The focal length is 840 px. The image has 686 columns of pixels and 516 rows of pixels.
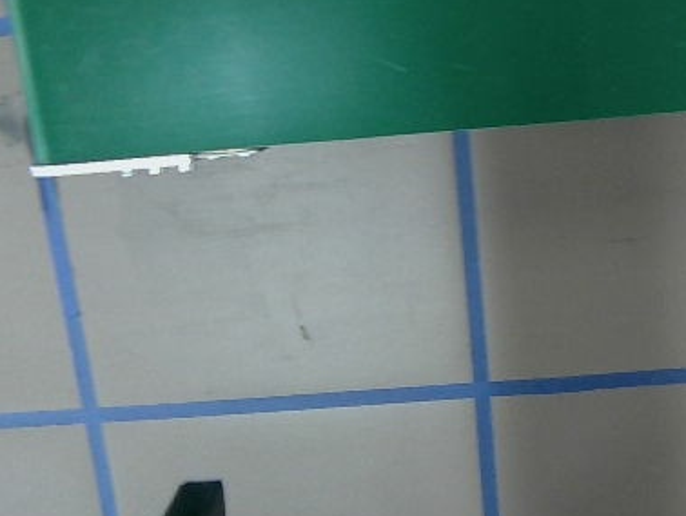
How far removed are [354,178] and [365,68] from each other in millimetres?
96

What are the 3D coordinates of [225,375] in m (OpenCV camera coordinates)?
(-0.069, 0.069, 0.516)

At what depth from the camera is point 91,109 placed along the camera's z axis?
1.325 ft

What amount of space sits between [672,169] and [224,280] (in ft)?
0.865

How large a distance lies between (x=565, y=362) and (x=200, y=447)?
0.744 feet

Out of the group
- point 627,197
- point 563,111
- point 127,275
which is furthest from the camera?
point 127,275

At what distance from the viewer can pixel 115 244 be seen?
49.8cm

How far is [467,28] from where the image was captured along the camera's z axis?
38.0 cm

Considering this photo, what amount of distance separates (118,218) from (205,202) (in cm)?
5.2

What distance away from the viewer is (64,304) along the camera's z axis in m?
0.512

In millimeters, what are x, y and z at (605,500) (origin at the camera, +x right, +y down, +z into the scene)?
(161, 149, 517)

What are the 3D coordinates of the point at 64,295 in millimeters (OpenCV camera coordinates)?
(-162, 21, 510)

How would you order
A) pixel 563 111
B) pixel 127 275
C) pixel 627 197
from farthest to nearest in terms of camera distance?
pixel 127 275 → pixel 627 197 → pixel 563 111

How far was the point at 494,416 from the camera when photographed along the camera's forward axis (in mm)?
508

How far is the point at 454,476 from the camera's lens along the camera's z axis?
522 millimetres

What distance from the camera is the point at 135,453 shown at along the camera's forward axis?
536 mm

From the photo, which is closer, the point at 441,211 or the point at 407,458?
the point at 441,211

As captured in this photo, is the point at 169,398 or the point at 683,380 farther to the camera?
the point at 169,398

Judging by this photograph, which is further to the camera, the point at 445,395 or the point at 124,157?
the point at 445,395

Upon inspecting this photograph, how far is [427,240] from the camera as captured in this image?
48.0 cm

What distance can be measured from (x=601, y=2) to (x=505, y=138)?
0.344 feet

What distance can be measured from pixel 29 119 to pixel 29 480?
250 mm

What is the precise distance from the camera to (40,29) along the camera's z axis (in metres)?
0.397
